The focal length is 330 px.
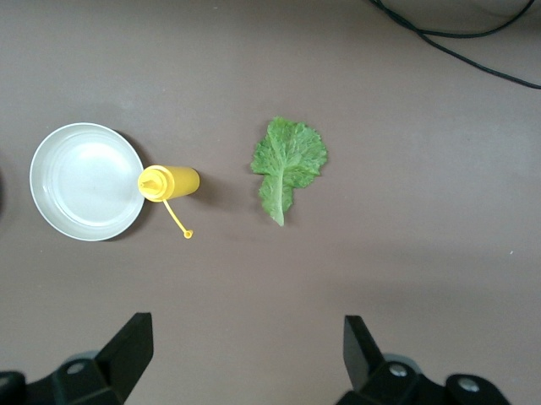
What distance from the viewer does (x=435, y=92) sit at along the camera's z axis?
531 millimetres

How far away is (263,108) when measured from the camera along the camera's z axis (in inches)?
21.46

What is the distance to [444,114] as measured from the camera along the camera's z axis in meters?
0.535

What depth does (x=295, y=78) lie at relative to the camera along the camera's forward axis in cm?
53.8

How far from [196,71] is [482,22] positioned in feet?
1.531

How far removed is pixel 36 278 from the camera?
59.2 cm

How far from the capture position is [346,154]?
1.801ft

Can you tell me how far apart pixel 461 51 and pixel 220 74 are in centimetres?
39.3

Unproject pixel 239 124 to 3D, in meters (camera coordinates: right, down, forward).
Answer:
(-0.056, -0.133, 0.549)

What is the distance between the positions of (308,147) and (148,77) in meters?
0.294

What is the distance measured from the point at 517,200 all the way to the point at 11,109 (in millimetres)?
878

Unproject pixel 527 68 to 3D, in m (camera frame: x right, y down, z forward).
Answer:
(0.409, -0.218, 0.522)

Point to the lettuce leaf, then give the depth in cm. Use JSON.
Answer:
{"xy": [287, 164], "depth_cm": 53.2}

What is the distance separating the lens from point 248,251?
1.879 feet

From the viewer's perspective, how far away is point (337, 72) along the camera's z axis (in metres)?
0.534

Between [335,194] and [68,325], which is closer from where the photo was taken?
[335,194]
